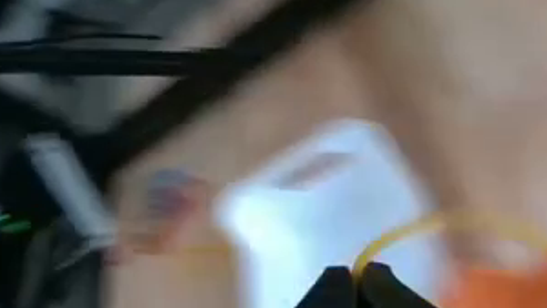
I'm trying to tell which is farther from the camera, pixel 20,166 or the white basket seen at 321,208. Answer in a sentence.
The more distant is pixel 20,166.
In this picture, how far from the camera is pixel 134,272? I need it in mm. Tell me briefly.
Close to 643 mm.
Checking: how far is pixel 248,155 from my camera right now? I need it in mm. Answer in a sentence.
Pixel 248,155 sits about 618 mm away.
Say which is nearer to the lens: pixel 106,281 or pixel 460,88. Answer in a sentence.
That would be pixel 460,88.
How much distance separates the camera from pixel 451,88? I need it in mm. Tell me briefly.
Around 487 mm.
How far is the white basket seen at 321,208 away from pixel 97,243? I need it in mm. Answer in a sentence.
It's about 354 mm.
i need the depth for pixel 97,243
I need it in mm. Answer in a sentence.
The depth is 717 mm.
